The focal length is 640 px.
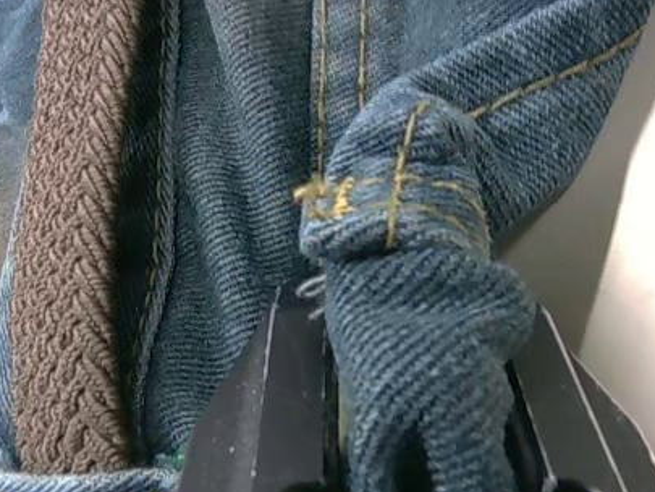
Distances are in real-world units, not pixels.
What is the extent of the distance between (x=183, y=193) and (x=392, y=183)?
44 mm

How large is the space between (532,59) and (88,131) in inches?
2.69

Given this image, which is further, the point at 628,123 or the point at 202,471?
the point at 628,123

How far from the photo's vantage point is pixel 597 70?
83 mm

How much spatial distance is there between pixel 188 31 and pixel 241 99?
20 millimetres

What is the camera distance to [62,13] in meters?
0.117

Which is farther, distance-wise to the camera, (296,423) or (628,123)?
(628,123)

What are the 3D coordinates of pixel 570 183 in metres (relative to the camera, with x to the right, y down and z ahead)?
(0.033, -0.009, 0.087)

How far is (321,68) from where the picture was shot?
101 millimetres

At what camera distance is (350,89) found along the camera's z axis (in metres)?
0.099

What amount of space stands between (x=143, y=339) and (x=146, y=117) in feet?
0.124

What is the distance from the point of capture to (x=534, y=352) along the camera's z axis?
0.222 ft

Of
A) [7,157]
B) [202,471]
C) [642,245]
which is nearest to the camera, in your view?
[202,471]

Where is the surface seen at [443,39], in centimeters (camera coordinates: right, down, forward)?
(1.6, -2.9, 9.1)

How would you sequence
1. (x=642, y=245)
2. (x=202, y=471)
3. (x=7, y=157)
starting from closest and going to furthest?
1. (x=202, y=471)
2. (x=642, y=245)
3. (x=7, y=157)

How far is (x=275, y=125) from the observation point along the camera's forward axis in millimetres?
99

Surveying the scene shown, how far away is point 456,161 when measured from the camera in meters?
0.071

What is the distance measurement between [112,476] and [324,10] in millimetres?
75

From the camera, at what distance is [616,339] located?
0.280ft

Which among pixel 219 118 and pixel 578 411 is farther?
pixel 219 118

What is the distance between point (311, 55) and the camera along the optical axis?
0.336 ft

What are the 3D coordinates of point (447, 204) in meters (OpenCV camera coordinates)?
(0.012, -0.004, 0.067)

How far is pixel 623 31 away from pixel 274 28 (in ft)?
0.167
